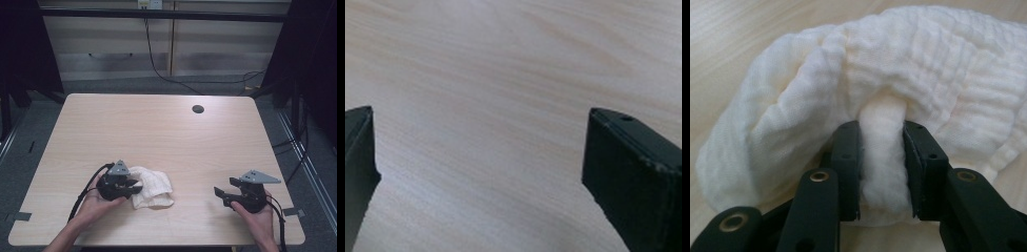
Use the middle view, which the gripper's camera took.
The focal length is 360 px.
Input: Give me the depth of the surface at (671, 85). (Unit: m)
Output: Around 0.176m.
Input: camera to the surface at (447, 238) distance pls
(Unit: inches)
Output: Estimated at 5.3in.
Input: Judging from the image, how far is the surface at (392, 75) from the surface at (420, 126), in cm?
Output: Estimated: 3.6cm.
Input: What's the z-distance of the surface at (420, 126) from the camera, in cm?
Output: Roughly 16.0cm.
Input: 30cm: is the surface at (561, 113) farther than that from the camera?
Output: no
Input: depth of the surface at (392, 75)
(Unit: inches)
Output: Roughly 6.9in from the viewpoint.
